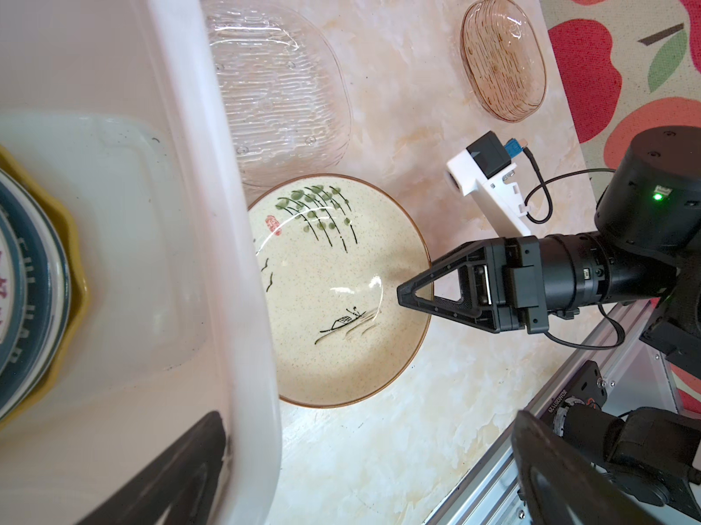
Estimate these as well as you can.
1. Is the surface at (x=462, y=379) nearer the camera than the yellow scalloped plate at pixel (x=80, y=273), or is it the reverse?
the yellow scalloped plate at pixel (x=80, y=273)
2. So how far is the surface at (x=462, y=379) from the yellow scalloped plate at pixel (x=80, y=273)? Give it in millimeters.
361 millimeters
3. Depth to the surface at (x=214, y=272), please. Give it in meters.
0.084 meters
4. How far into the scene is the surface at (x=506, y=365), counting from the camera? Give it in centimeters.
37.5 centimeters
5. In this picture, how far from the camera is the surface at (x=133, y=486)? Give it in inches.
2.7 inches
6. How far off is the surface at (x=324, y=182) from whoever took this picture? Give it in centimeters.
26.2 centimeters
